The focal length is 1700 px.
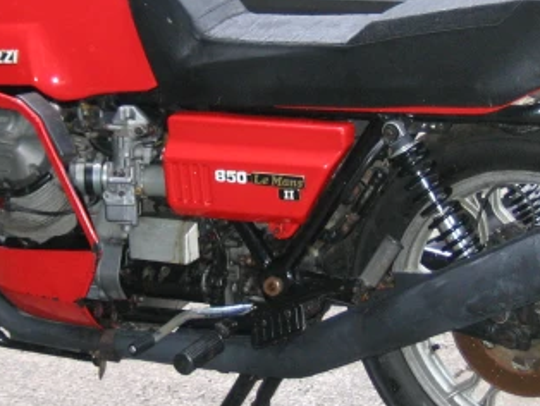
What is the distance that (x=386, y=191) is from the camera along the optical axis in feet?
11.2

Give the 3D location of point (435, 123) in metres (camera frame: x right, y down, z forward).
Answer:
(0.33, -0.16, 3.37)

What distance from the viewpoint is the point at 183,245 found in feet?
11.6

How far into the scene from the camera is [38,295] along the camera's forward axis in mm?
3707

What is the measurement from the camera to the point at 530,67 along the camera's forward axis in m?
3.15

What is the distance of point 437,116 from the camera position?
3.30 meters

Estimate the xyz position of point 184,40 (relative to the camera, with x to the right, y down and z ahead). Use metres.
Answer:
(-0.17, -0.32, 3.37)

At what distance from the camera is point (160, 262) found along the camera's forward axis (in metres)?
3.60

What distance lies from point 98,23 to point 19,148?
0.31m

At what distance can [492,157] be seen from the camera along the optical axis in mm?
3316

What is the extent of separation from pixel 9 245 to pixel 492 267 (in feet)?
3.55

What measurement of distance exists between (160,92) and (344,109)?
394mm

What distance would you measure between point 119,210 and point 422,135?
64 cm

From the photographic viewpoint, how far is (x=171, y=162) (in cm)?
343

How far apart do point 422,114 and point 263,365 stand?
65 centimetres

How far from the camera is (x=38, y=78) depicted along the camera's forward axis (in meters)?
3.50

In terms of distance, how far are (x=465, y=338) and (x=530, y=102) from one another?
56cm

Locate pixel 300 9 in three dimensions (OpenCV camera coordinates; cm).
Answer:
(12, -76, 663)
